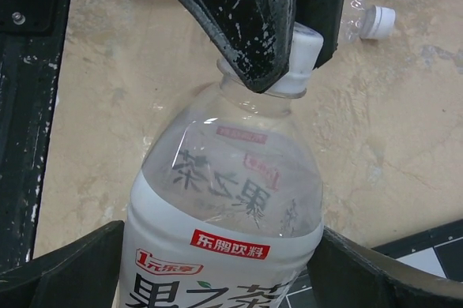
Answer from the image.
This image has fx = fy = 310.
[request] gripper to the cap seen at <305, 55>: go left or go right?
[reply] right
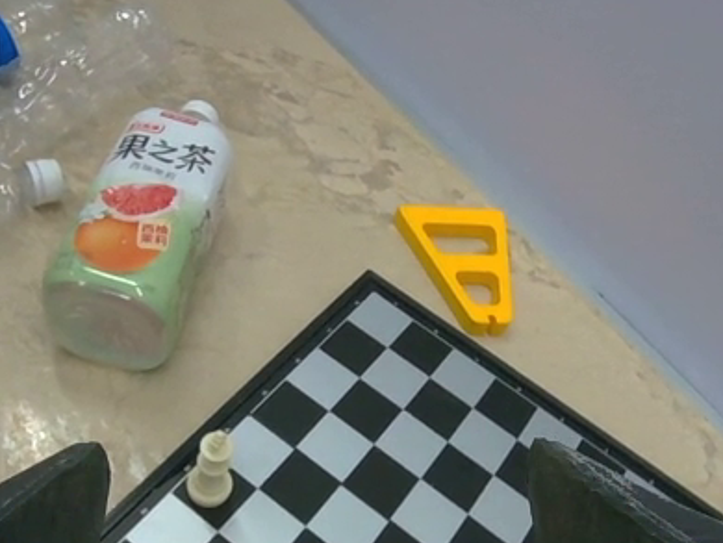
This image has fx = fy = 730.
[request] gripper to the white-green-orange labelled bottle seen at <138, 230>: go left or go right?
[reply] left
